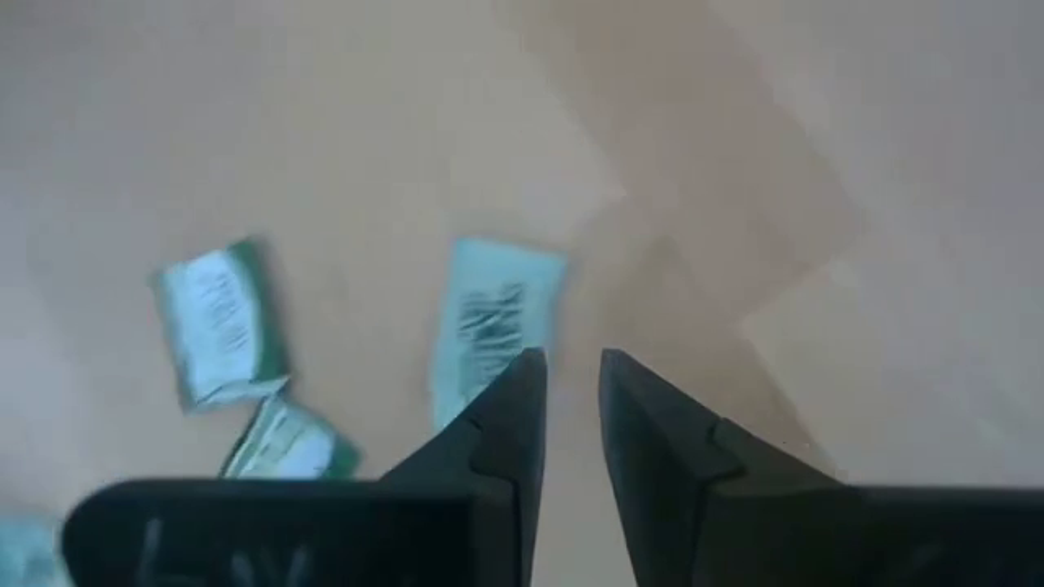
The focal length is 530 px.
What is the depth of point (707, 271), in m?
0.15
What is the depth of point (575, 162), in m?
0.16
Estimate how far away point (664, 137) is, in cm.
15.3
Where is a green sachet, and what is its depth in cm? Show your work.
Position in the image: (212, 287)
Edges: (204, 255), (239, 400)
Apparent size = √((239 − 204)² + (400 − 255)²) = 149 px
Physical size ≈ 5.1 cm
Depth = focal length × physical size / apparent size = 530 × 5.1 / 149 = 18.1 cm
